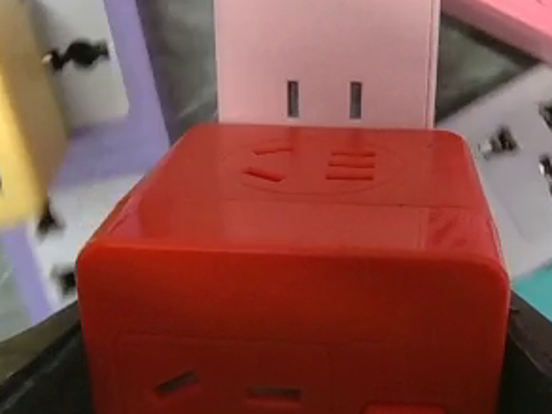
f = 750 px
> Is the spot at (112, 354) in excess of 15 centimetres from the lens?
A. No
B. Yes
A. No
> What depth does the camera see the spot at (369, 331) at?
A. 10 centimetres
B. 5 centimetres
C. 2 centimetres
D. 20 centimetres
A. 10 centimetres
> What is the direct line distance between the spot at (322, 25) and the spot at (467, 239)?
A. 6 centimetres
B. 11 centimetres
A. 6 centimetres
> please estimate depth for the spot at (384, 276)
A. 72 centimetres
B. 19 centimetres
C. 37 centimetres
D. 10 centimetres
D. 10 centimetres
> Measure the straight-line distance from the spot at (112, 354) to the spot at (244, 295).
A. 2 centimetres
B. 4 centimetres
A. 2 centimetres
